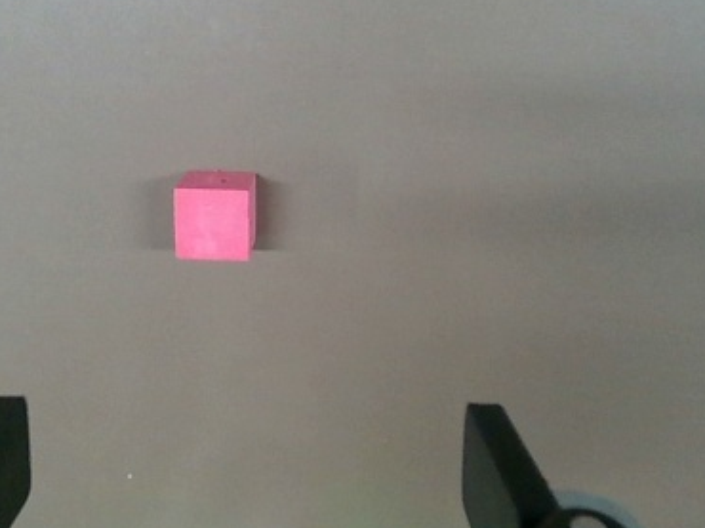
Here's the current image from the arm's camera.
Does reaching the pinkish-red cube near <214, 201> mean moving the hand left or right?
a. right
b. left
b
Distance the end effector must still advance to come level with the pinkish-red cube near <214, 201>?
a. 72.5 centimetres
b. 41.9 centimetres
b
